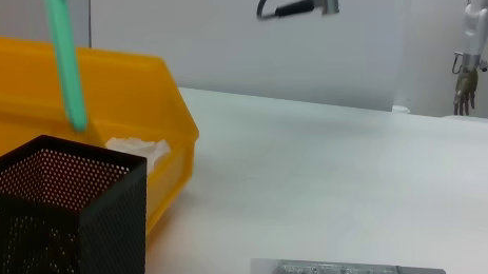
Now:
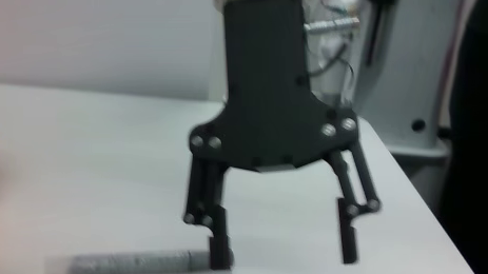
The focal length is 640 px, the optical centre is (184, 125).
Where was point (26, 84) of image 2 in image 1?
[212, 90]
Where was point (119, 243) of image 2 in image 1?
[320, 252]
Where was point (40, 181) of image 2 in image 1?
[235, 184]
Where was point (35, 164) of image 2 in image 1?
[228, 168]
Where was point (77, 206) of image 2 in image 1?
[273, 211]
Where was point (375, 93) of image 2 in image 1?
out of view
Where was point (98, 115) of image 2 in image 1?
[284, 122]
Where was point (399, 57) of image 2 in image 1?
out of view
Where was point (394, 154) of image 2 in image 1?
out of view
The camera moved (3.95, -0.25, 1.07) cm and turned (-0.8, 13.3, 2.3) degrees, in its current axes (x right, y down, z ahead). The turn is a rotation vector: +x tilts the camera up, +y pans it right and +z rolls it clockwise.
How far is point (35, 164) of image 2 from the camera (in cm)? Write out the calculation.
Match in image 1: (228, 168)
Lens distortion: small
With the camera's turn undone = (228, 168) rotated by (0.8, -13.3, -2.3) degrees = (80, 161)
Parallax in x = 80 - 35 = 45 px
Pixels from centre = 80 - 184 = -104 px
Depth = (focal length × move right - pixels from centre × move ahead) / parallax = (640 × 3.95 - (-104) × 1.07) / 45 = (2528 - (-111.28)) / 45 = 2639.28 / 45 = 58.7 cm
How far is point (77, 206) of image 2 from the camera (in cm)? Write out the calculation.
Match in image 1: (273, 211)
Lens distortion: small
With the camera's turn undone = (273, 211) rotated by (0.8, -13.3, -2.3) degrees = (127, 201)
Parallax in x = 127 - 77 = 50 px
Pixels from centre = 127 - 184 = -57 px
Depth = (focal length × move right - pixels from centre × move ahead) / parallax = (640 × 3.95 - (-57) × 1.07) / 50 = (2528 - (-60.99)) / 50 = 2588.99 / 50 = 51.8 cm
